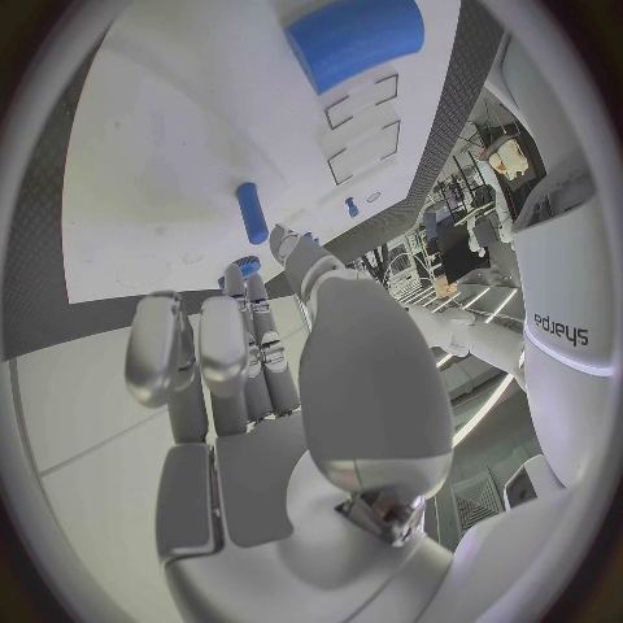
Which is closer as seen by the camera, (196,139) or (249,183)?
(196,139)

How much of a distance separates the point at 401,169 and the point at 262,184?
194 mm

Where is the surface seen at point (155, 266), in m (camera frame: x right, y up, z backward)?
(-0.174, 0.041, -0.155)

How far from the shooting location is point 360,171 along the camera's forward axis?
16.2 cm

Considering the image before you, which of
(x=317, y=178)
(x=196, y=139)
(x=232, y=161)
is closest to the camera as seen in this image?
(x=196, y=139)

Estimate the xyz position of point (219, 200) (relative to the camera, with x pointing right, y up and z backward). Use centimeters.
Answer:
(-7.6, 7.9, -13.3)

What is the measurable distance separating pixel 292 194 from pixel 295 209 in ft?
0.086

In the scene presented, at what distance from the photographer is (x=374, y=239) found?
51.0 centimetres

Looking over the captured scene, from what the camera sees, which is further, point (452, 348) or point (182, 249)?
point (452, 348)

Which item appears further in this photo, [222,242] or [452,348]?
[452,348]

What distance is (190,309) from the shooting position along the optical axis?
335 mm

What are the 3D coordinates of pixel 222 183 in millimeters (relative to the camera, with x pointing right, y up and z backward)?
(-67, 83, -118)

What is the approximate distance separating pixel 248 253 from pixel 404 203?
337mm

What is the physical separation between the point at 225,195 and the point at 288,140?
0.215 ft

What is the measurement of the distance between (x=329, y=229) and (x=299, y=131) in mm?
187

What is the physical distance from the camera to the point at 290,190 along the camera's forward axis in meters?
0.163

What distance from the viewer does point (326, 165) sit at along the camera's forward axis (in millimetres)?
147

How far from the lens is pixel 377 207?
0.918ft

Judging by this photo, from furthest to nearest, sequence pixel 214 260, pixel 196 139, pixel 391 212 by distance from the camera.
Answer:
pixel 391 212, pixel 214 260, pixel 196 139

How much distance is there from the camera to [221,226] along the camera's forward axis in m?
0.164

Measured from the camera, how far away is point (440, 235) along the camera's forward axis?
2.106 meters

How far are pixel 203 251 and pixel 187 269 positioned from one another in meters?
0.039

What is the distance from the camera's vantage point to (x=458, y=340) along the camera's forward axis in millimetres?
385
